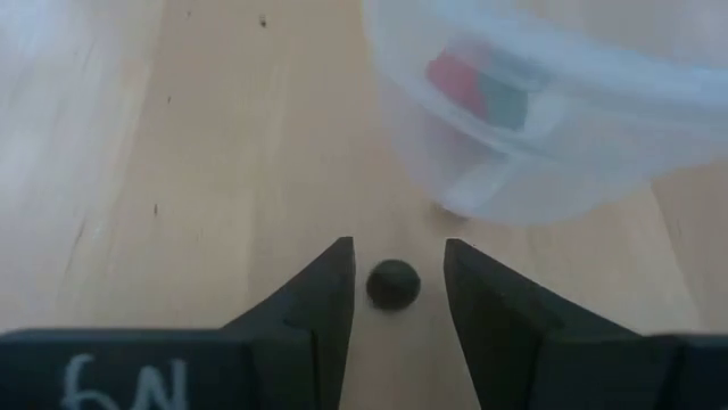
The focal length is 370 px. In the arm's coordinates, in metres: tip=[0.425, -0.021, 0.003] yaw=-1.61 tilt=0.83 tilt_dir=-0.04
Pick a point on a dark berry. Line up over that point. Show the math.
Dark berry: at (394, 284)
Going straight down, the gripper lands at: (400, 276)
Gap right in the image ≈ -0.002 m
Gap up in the image ≈ -0.002 m
Image right, in the arm's axes = (cos(yaw), sin(yaw)) = (cos(-1.61), sin(-1.61)) = (-0.039, -0.999)
Image up, in the arm's axes = (-sin(yaw), cos(yaw)) = (0.999, -0.039)
Move = gap right × image right + gap up × image up = -0.002 × (-0.039, -0.999) + (-0.002) × (0.999, -0.039) = (-0.002, 0.002) m
New position = tip + move = (0.425, -0.021) + (-0.002, 0.002) = (0.423, -0.019) m
Length of the move = √((-0.002)² + 0.002²) = 0.003 m
Lined up before moving (within 0.02 m)? 0.003 < 0.02, so yes
